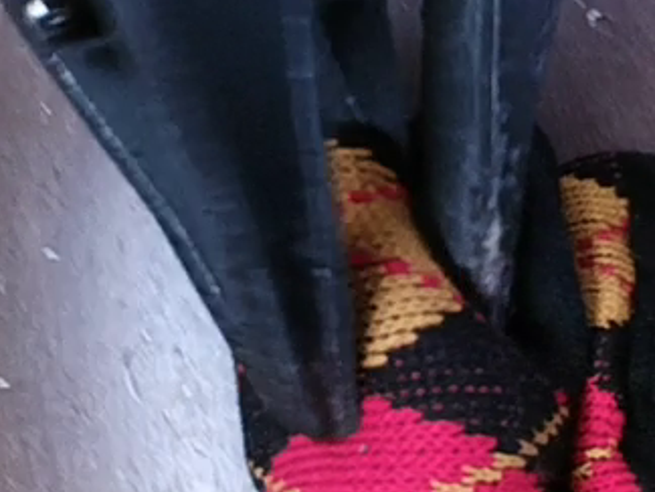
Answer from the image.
Estimate how far from the lens the surface at x=336, y=320 is. Report lengths in metres.
Roughly 0.072 m.

Which is nearest the camera out of the surface at x=73, y=298 and the surface at x=589, y=302?
The surface at x=589, y=302.

Find the real distance, not the image one, between the surface at x=336, y=320 and the surface at x=298, y=286. Report lengths in metres.
Roughly 0.006 m.

Distance of the surface at x=583, y=235 from the lens in metres?
Roughly 0.104 m.

